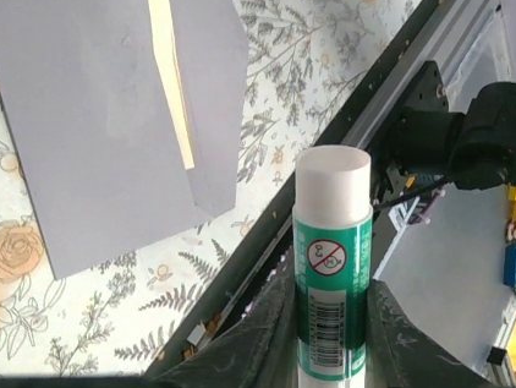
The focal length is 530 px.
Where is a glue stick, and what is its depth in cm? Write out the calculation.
Pixel: (333, 167)
Endpoints: (296, 279), (369, 279)
Size in pixels = 369 − 296 = 73 px
True size ≈ 1.8 cm
Depth = focal length × true size ÷ size in pixels = 530 × 1.8 ÷ 73 = 13.1 cm
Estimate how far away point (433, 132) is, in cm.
49.5
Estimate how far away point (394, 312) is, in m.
0.115
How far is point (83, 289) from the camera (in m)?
0.296
